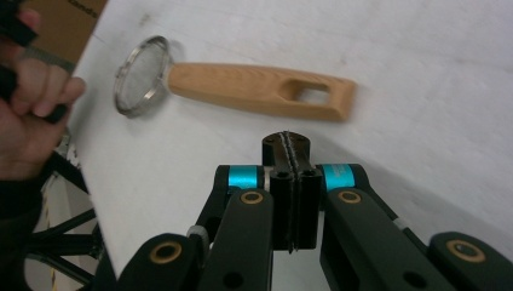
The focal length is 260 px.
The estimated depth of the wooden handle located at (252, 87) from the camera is 12.2 cm.
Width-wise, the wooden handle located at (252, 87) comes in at 2.1 cm.
